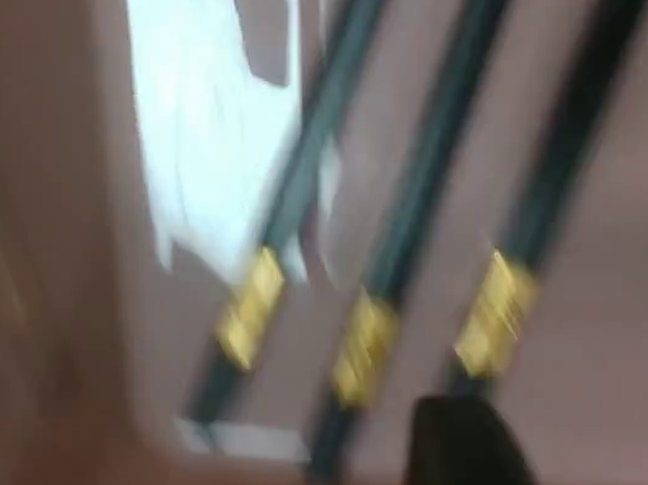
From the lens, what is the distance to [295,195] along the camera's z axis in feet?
0.623

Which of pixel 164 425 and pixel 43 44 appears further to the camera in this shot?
pixel 164 425

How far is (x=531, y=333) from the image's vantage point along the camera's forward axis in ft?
0.648

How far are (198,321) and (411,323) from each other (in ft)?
0.123

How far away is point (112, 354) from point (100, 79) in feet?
0.166

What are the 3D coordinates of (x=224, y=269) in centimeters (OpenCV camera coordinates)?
(-1.8, 0.5, 19.6)

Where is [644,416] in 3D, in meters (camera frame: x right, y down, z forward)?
(0.054, 0.030, 0.202)

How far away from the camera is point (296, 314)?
0.653 ft

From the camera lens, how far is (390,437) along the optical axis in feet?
0.678

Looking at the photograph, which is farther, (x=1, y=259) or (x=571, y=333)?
(x=571, y=333)

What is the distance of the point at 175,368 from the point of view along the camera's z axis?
0.204 meters

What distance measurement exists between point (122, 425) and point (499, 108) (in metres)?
0.088

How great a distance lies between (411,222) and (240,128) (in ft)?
0.107

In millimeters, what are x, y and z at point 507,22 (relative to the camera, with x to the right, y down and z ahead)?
(28, -34, 177)

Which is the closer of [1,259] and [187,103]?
[1,259]

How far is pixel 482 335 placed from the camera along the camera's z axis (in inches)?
7.78

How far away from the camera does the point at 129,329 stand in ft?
0.659

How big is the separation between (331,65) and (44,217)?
0.052 m

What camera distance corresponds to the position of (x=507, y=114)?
183mm

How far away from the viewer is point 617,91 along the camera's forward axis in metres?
0.181
